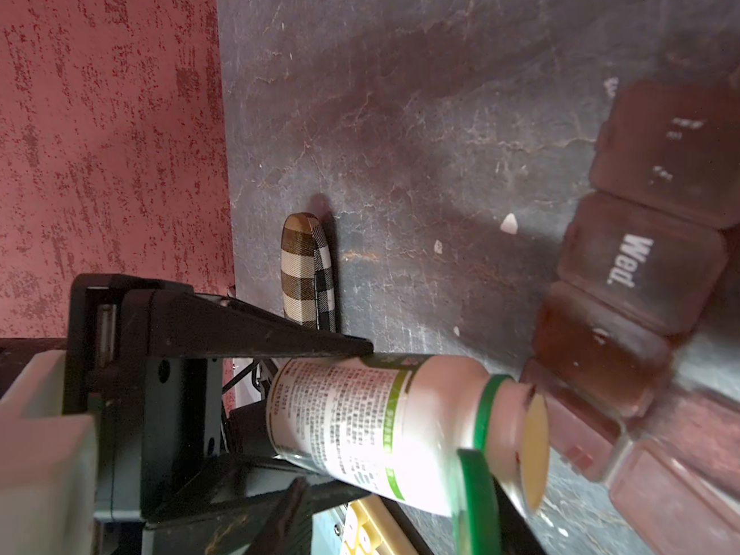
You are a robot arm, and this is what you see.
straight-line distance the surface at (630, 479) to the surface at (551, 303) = 5.6 centimeters
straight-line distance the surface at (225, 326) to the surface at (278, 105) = 29.6 centimeters
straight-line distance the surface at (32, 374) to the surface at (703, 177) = 18.2 centimeters
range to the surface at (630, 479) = 11.5 centimeters
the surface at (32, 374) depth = 10.9 centimeters
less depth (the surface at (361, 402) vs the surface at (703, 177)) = the surface at (703, 177)
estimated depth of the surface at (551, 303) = 13.0 centimeters
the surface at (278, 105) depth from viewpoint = 37.7 centimeters
